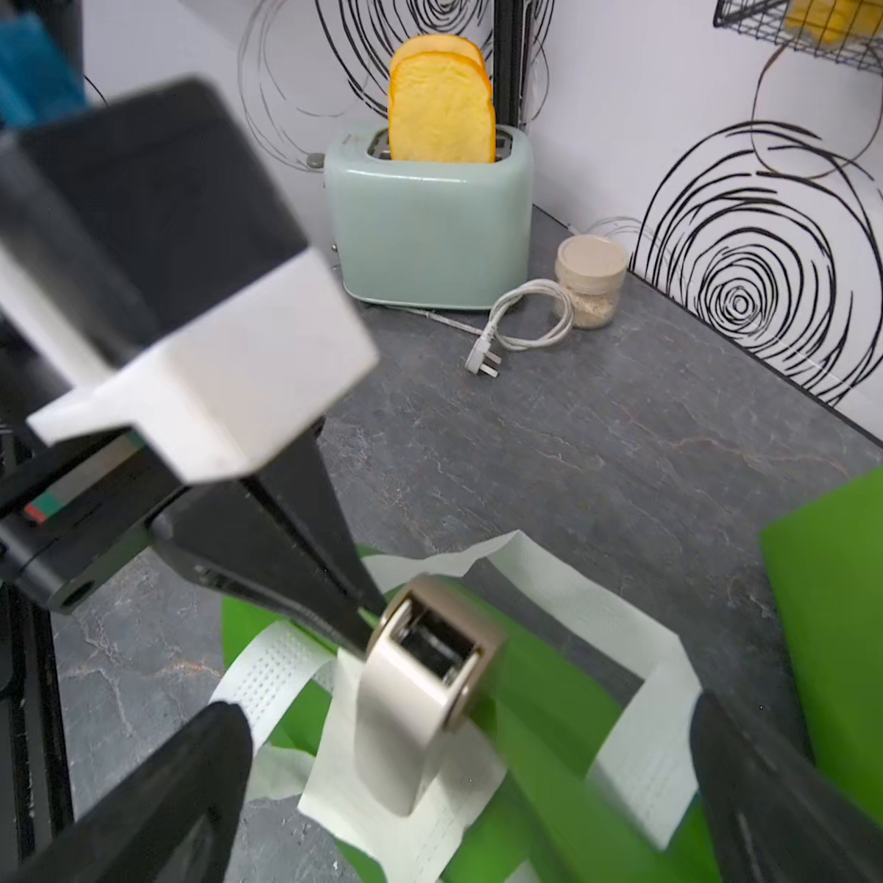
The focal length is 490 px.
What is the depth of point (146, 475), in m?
0.122
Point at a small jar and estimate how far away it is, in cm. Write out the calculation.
Location: (594, 259)
Opposite edges: (555, 274), (619, 288)
Size in pixels = sqrt((619 - 555)^2 + (288 - 274)^2) = 66 px
True size: about 7.2 cm
Depth = focal length * true size / size in pixels = 490 * 7.2 / 66 = 53.5 cm
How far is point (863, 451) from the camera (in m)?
0.479
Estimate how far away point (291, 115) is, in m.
0.609
